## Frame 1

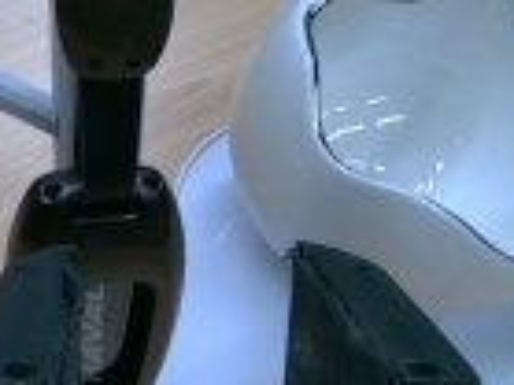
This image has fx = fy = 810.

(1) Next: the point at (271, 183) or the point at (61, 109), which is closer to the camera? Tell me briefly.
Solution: I'd say the point at (61, 109).
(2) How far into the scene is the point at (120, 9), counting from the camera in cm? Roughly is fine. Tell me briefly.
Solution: Around 14 cm.
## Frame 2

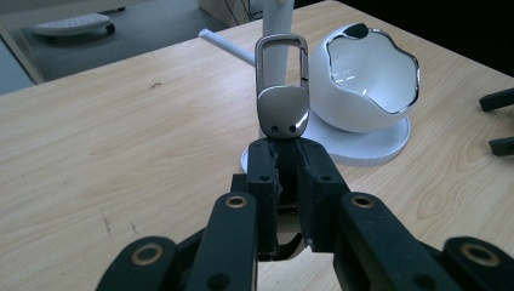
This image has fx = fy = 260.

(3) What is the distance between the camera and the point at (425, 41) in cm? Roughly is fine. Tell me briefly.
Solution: Looks like 54 cm.
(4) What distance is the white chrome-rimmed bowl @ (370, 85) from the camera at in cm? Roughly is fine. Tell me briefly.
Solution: It's about 36 cm away.
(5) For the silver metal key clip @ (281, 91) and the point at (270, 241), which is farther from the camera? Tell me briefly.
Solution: The silver metal key clip @ (281, 91) sits farther back.
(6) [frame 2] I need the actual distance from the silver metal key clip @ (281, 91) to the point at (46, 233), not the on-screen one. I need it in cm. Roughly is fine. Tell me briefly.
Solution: I get 27 cm.
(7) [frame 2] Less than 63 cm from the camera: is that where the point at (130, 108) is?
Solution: yes
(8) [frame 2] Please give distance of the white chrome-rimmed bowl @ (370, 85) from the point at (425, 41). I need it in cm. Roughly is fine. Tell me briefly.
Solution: Approximately 30 cm.
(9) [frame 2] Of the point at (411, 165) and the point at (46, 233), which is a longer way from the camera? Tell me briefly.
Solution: The point at (411, 165).
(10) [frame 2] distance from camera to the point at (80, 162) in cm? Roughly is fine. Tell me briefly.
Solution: The point at (80, 162) sits about 30 cm away.
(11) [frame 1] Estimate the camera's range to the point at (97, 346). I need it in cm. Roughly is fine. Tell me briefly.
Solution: Roughly 19 cm.
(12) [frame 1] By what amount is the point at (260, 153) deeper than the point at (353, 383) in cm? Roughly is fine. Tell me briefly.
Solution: Approximately 19 cm.
